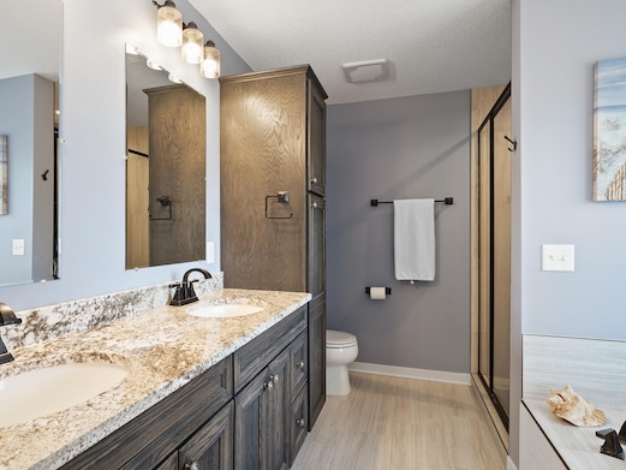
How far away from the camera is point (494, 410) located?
2.47 meters

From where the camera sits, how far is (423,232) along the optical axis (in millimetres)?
3072

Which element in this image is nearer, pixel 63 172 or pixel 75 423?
pixel 75 423

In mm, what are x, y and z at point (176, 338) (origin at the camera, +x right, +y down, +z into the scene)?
(-444, 334, 1100)

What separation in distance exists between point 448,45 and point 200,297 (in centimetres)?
224

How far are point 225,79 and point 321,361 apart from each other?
6.39 feet

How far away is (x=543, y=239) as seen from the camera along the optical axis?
5.73ft

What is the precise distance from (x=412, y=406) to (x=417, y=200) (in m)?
1.63

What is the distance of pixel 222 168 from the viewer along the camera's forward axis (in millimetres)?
2199

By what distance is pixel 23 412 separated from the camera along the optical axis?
2.62 feet

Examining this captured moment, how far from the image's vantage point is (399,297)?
3.19 m

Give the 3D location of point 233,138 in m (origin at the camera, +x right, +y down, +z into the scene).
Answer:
(-0.50, -0.60, 2.19)

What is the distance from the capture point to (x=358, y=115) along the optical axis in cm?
331

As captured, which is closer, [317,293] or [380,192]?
[317,293]

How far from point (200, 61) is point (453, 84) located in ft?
7.03

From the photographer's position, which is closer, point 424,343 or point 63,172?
point 63,172

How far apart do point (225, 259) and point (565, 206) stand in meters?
1.80

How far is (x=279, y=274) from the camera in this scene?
2127mm

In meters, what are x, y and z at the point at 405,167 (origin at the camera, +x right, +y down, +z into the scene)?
(0.80, -0.59, 3.20)

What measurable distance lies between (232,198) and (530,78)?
167 cm

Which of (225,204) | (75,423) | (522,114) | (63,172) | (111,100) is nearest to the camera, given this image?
(75,423)

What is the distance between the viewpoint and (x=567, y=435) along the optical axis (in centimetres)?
138

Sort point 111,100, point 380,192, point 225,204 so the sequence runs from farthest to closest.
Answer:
point 380,192 → point 225,204 → point 111,100
